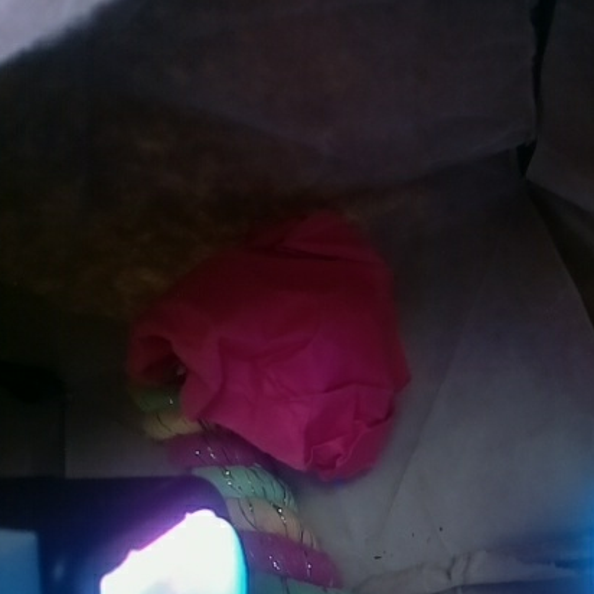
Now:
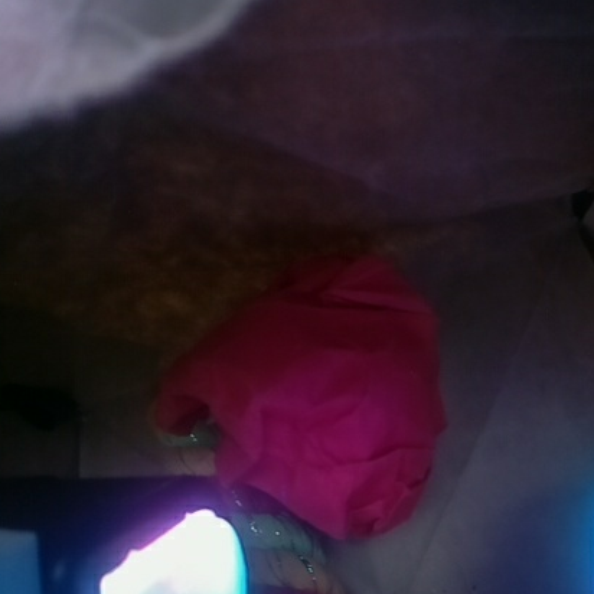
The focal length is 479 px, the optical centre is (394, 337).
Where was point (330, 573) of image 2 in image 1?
[304, 521]
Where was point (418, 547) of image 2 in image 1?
[387, 494]
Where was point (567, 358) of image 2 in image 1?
[519, 308]
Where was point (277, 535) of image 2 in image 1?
[249, 484]
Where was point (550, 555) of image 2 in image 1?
[511, 493]
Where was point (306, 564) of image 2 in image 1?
[277, 509]
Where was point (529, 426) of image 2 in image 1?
[487, 373]
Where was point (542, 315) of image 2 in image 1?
[495, 270]
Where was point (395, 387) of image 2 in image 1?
[347, 326]
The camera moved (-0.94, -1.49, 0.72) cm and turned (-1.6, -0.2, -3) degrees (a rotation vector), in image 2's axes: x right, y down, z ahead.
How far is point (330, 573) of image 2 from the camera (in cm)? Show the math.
Same point in image 1: (304, 521)
Lens distortion: small
Corrected for the turn = (304, 521) rotated by (1.6, 0.2, 3) degrees = (298, 501)
Shift in y = 501 − 573 = -72 px
Pixels from centre = 501 − 337 = 164 px
Depth = (focal length × move down − pixels from centre × move ahead) / shift = (479 × (-1.49) − 164 × 0.72) / (-72) = (-713.71 − 118.08) / (-72) = -831.79 / (-72) = 11.6 cm
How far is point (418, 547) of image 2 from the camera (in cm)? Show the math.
Same point in image 1: (387, 494)
Lens distortion: small
Corrected for the turn = (387, 494) rotated by (1.6, 0.2, 3) degrees = (381, 479)
Shift in y = 479 − 547 = -68 px
Pixels from centre = 479 − 337 = 142 px
Depth = (focal length × move down − pixels from centre × move ahead) / shift = (479 × (-1.49) − 142 × 0.72) / (-68) = (-713.71 − 102.24) / (-68) = -815.95 / (-68) = 12.0 cm
